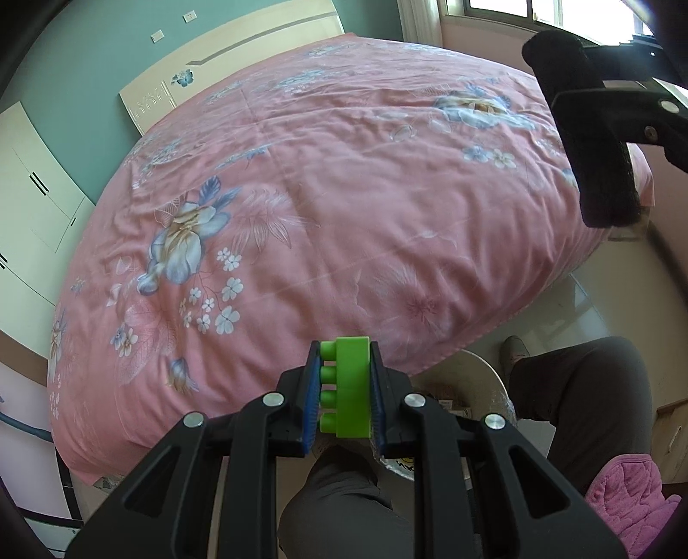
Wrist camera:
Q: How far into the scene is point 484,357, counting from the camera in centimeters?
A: 67.5 cm
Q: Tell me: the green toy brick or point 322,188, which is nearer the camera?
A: the green toy brick
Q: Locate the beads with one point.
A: The camera can't see the beads from here.
